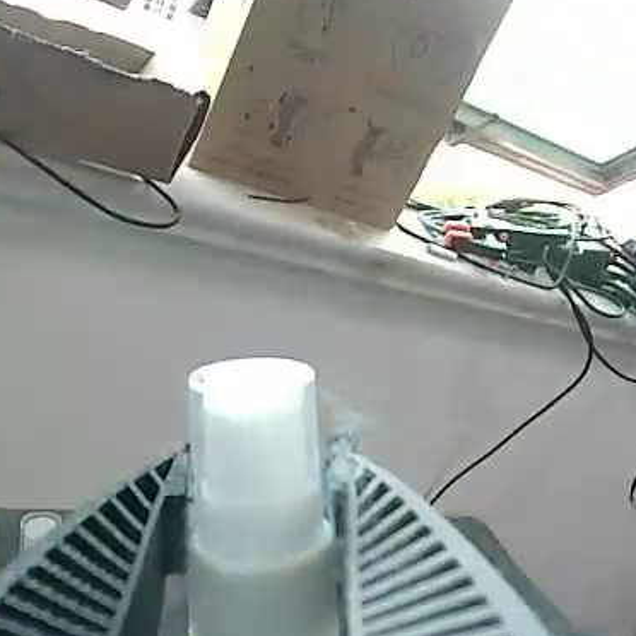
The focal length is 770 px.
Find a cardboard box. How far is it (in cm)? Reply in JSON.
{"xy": [341, 52], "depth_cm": 50.3}
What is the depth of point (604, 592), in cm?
104.8
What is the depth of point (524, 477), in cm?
80.8
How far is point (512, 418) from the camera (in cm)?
74.2
